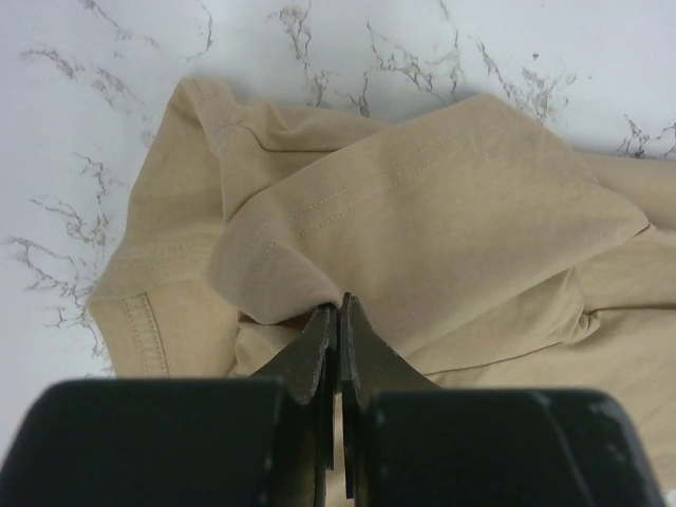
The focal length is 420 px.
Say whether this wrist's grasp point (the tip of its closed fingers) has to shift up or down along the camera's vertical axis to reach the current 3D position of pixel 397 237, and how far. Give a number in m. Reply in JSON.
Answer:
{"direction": "up", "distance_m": 0.027}

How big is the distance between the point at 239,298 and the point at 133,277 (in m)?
0.07

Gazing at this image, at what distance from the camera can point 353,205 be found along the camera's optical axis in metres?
0.19

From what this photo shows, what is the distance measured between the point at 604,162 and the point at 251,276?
0.660 feet

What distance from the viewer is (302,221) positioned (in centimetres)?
18.0

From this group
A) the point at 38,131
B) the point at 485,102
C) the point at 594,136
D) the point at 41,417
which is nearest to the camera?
the point at 41,417

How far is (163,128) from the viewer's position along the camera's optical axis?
0.587ft

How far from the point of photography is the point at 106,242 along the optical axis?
0.625 ft

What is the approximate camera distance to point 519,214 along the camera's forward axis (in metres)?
0.20

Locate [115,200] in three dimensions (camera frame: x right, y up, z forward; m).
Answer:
(-0.104, 0.025, 0.188)

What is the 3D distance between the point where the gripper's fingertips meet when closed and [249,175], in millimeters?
72

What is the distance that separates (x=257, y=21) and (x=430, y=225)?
12.2cm

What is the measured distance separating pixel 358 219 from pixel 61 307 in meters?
0.14

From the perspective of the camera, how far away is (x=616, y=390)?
0.27 meters

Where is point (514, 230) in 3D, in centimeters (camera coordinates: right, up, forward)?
(8.3, 1.2, 20.1)

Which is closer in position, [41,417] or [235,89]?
[41,417]

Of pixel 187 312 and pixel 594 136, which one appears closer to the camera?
pixel 187 312

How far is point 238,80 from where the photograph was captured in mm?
188

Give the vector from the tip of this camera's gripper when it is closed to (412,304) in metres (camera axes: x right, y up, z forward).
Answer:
(0.033, -0.004, 0.041)

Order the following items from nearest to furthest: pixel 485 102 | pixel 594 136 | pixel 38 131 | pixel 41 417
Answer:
pixel 41 417 < pixel 38 131 < pixel 485 102 < pixel 594 136

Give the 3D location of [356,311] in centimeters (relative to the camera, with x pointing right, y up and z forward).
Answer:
(0.4, -1.7, 13.0)

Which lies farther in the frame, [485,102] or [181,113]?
[485,102]

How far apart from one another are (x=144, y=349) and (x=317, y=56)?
161 mm

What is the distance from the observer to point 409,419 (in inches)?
1.26

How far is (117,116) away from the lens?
0.18 m

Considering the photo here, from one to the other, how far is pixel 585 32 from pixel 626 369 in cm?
20.5

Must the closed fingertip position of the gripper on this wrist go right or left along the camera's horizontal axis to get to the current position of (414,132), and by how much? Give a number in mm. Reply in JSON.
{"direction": "right", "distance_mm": 35}
